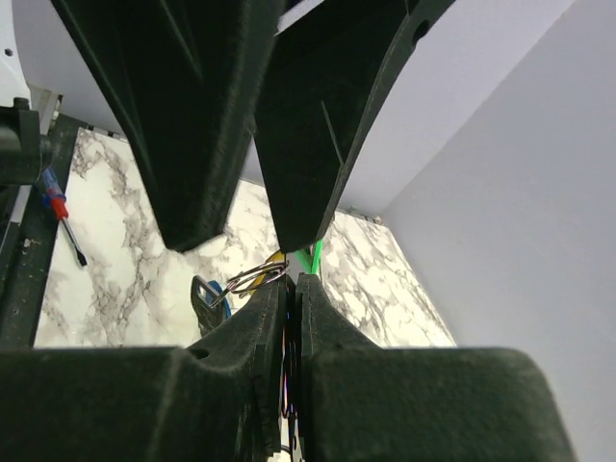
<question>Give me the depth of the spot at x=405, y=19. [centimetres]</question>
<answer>It's 11.1 cm away.</answer>
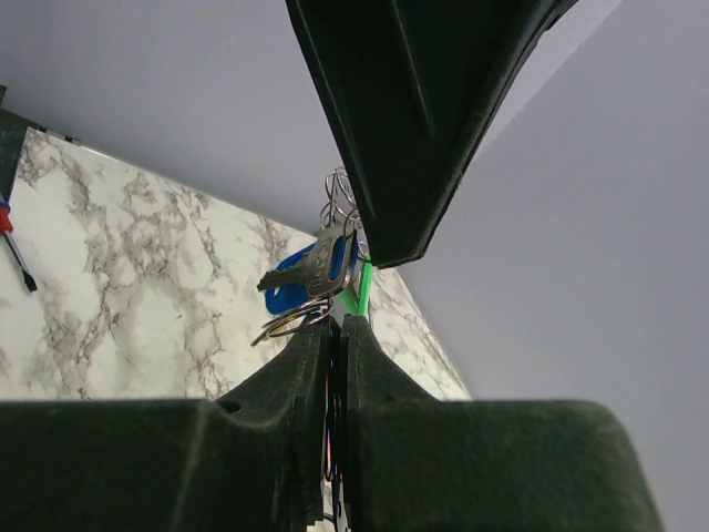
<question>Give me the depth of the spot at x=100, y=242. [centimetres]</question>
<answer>It's 47.5 cm away.</answer>
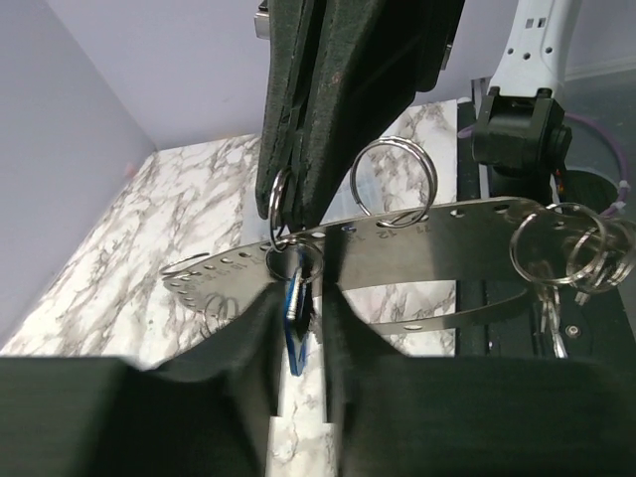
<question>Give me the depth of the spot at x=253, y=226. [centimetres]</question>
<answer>It's 62.7 cm away.</answer>
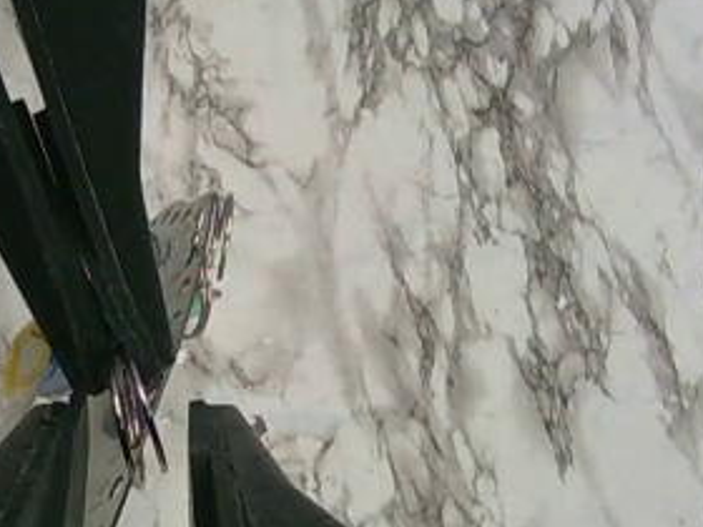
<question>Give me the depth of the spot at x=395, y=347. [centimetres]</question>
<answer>It's 47.5 cm away.</answer>
